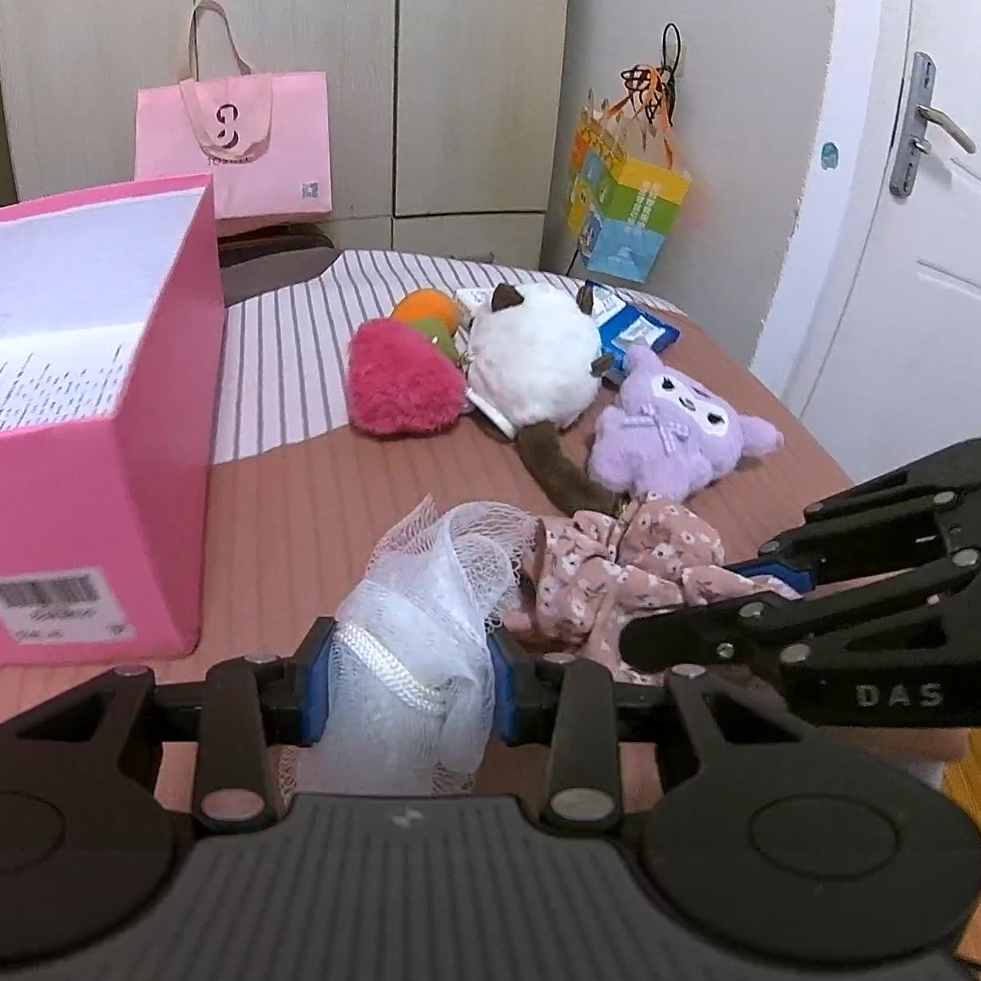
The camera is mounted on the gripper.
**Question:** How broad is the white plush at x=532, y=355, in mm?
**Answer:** 69 millimetres.

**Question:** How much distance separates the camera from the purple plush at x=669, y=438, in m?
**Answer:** 0.270 metres.

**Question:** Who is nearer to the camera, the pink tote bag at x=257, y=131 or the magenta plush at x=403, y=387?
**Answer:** The magenta plush.

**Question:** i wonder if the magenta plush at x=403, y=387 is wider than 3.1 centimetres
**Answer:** Yes.

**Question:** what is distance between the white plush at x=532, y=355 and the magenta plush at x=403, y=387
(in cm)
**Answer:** 6.7 centimetres.

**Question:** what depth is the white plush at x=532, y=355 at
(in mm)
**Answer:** 289 millimetres.

